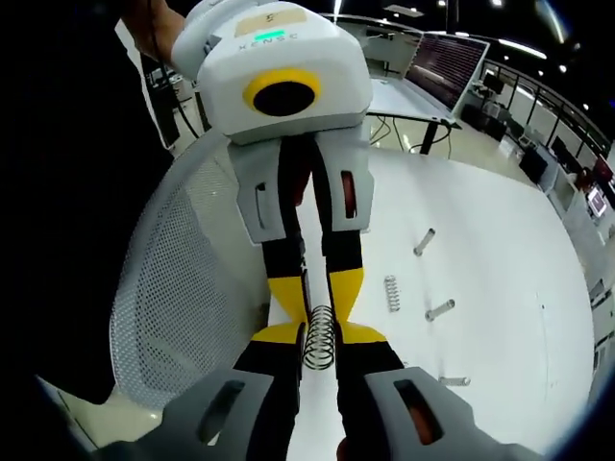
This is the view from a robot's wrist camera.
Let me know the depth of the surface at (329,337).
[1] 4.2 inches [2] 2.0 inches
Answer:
1
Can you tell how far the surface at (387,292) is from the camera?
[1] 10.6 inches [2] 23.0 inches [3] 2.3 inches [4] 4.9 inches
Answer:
1
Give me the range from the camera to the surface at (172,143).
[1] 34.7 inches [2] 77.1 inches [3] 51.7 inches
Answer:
2
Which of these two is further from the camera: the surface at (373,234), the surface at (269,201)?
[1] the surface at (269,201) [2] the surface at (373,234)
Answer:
2
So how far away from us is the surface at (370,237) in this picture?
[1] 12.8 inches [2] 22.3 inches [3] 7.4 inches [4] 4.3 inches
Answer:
1
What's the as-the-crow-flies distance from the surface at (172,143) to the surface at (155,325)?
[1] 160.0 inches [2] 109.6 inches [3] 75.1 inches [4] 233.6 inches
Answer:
2
